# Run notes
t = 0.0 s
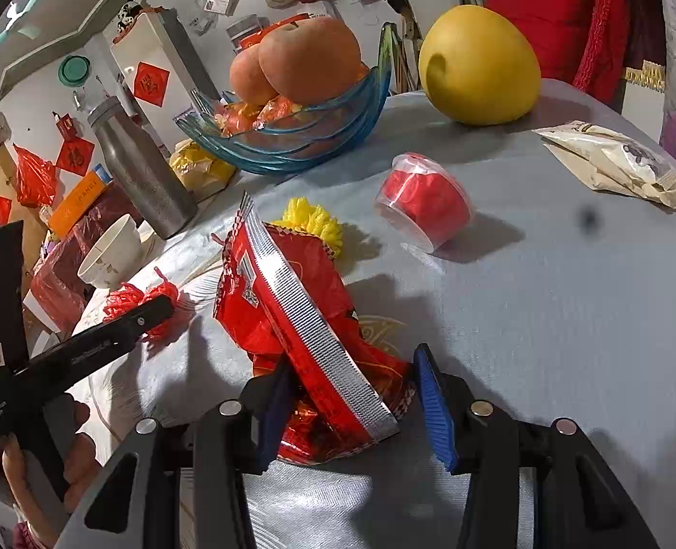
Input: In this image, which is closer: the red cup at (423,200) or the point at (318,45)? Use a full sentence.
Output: Weighing the red cup at (423,200) against the point at (318,45) for camera distance, the nearer is the red cup at (423,200).
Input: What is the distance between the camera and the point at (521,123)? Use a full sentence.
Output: From the viewpoint of this photo, the point at (521,123) is 227 mm away.
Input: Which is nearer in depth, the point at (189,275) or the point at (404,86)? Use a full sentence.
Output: Between the point at (189,275) and the point at (404,86), the lens is nearest to the point at (189,275).
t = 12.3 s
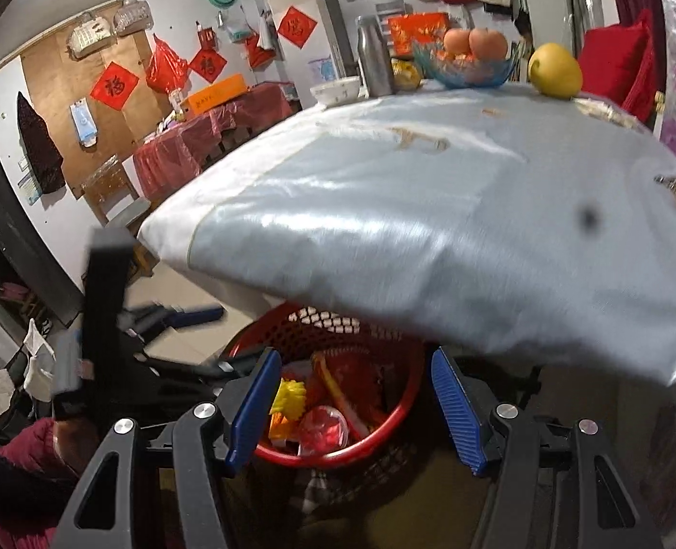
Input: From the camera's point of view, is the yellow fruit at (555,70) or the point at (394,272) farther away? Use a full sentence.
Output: Of the pair the point at (394,272) and the yellow fruit at (555,70), the one farther out is the yellow fruit at (555,70).
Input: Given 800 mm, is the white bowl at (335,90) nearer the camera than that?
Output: Yes.
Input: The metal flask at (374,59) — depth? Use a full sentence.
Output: The distance from the camera to the metal flask at (374,59) comes out to 546 mm.
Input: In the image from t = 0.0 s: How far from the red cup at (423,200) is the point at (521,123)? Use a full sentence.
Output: The distance of the point at (521,123) from the red cup at (423,200) is about 206 mm.
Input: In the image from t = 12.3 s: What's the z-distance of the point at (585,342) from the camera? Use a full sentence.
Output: The camera depth at the point at (585,342) is 117 mm.
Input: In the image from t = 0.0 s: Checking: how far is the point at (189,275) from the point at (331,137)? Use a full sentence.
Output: The estimated distance from the point at (331,137) to the point at (189,275) is 183 mm.
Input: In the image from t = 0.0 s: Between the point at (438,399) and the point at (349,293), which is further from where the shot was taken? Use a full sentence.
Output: In terms of distance to the camera, between the point at (349,293) and the point at (438,399) the larger belongs to the point at (349,293).
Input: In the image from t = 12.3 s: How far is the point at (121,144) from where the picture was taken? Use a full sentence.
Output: As far as I can tell, the point at (121,144) is 1696 mm from the camera.
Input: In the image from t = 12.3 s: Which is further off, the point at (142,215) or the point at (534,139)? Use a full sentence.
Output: Depth comparison of the point at (142,215) and the point at (534,139): the farther is the point at (142,215).
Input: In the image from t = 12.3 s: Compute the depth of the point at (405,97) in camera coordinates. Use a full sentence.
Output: The distance between the lens and the point at (405,97) is 530 mm.
